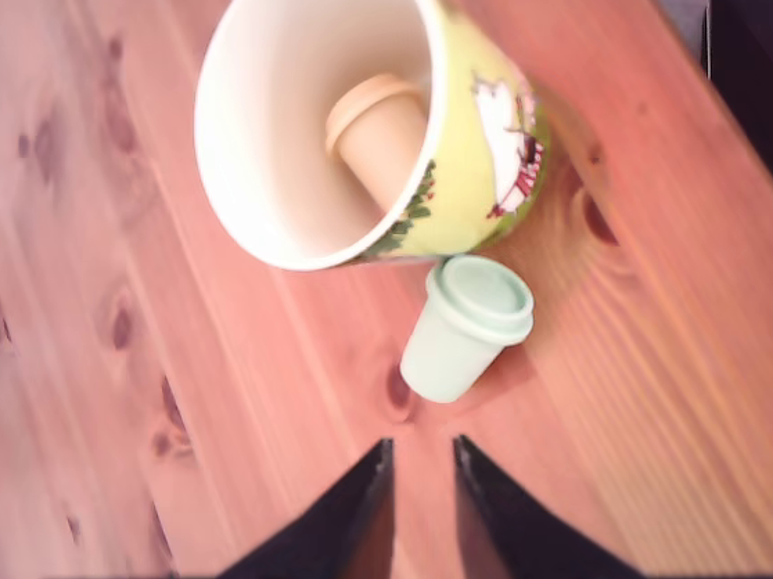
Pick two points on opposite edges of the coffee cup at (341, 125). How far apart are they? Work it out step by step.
True span ≈ 10.8 cm
Edges: (196, 125), (547, 125)
Span in the image = 547 - 196 = 351 px
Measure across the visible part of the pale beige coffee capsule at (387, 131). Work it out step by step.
True span ≈ 3.1 cm
Edges: (350, 167), (419, 101)
Span in the image = sqrt((419 - 350)^2 + (167 - 101)^2) = 95 px
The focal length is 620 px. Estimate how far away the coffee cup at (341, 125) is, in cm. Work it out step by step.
Distance = focal length * true span / span in the image = 620 * 10.8 / 351 = 19.1 cm
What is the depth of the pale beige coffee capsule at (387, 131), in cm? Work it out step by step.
Distance = focal length * true span / span in the image = 620 * 3.1 / 95 = 20.2 cm
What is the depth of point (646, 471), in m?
0.195
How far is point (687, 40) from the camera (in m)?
0.184
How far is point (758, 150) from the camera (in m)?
0.177
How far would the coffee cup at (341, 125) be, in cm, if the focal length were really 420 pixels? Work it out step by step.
Distance = focal length * true span / span in the image = 420 * 10.8 / 351 = 12.9 cm
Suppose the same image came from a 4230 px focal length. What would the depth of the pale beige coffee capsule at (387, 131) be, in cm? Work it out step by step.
Distance = focal length * true span / span in the image = 4230 * 3.1 / 95 = 138.0 cm
